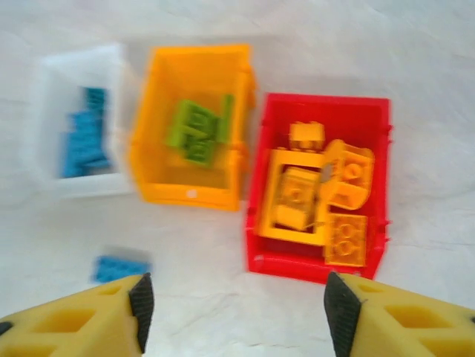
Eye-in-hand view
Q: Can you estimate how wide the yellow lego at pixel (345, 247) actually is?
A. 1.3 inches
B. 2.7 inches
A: A
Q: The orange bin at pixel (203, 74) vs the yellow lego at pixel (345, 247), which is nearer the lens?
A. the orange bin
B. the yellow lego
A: B
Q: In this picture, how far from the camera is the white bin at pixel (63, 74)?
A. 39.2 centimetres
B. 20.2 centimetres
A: A
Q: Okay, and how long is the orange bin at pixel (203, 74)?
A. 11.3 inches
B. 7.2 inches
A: B
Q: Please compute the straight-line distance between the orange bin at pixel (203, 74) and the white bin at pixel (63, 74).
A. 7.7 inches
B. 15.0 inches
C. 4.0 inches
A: A
